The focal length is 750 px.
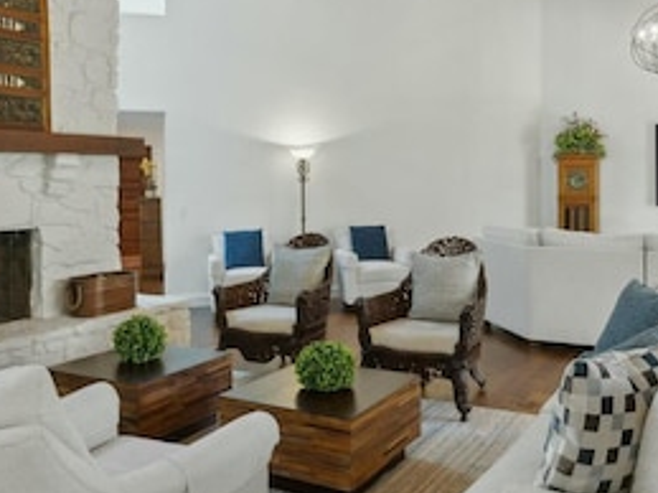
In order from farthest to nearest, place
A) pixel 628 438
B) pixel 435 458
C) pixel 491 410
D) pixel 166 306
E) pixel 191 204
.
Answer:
pixel 191 204, pixel 166 306, pixel 491 410, pixel 435 458, pixel 628 438

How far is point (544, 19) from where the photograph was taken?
349 inches

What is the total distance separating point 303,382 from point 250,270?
439 cm

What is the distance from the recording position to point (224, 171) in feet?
27.3

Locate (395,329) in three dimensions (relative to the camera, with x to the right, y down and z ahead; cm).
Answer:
(40, 48, 447)

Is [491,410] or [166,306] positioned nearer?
[491,410]

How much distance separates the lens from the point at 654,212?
28.1 ft

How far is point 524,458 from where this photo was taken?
2351 mm

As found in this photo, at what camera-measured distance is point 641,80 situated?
27.8 feet

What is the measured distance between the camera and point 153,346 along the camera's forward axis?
4020 millimetres

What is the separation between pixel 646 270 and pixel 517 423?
6.46 ft

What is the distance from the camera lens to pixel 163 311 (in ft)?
17.9

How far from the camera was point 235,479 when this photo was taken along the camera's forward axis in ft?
7.30

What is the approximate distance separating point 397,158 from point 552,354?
3687 millimetres

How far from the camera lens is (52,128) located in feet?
15.8

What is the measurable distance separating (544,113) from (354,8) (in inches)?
104

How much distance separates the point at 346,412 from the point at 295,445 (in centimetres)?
27

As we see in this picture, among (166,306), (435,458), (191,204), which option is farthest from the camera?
(191,204)

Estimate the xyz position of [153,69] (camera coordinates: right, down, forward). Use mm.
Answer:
(-1845, -1891, 8016)

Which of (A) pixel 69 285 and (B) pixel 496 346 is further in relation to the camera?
(B) pixel 496 346

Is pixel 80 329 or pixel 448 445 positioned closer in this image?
pixel 448 445

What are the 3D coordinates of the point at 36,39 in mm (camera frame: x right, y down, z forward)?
(-1773, -1274, 4636)

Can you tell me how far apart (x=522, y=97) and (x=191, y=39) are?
3.95m
